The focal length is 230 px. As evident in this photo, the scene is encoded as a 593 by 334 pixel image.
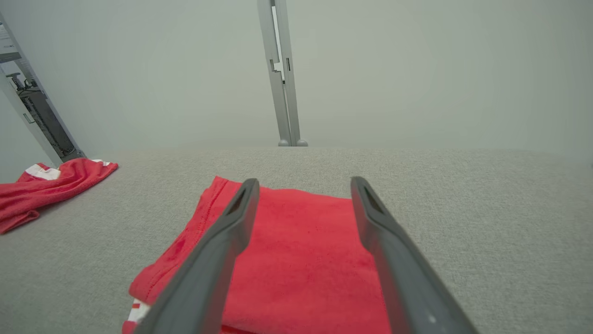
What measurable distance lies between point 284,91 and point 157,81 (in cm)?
46.3

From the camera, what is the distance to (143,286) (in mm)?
172

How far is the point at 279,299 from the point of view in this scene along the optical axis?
0.571ft

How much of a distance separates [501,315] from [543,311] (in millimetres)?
34

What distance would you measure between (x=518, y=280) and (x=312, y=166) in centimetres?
27.0

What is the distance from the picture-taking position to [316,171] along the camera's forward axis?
36.3 cm

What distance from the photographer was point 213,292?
0.060 metres

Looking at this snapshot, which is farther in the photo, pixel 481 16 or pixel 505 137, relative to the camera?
pixel 505 137

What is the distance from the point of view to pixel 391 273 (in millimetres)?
66

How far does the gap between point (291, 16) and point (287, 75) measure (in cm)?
15.8

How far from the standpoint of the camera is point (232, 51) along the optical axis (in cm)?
69.4

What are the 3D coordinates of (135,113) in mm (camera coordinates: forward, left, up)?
(893, 637, 213)

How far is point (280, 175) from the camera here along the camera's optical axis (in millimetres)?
362

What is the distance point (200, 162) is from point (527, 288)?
0.468 metres

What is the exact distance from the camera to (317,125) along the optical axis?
76.5cm

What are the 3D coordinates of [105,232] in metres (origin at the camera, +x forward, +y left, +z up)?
(0.294, 0.251, -0.085)

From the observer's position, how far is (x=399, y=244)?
2.86 inches

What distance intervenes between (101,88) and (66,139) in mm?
417

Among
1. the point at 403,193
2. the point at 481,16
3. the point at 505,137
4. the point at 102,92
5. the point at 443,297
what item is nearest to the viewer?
the point at 443,297

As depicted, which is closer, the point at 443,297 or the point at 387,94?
the point at 443,297

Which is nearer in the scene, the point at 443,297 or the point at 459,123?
the point at 443,297

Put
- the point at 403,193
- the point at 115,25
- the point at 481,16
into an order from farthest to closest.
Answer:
1. the point at 115,25
2. the point at 481,16
3. the point at 403,193

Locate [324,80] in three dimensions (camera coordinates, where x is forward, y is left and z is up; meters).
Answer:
(0.684, -0.085, 0.261)
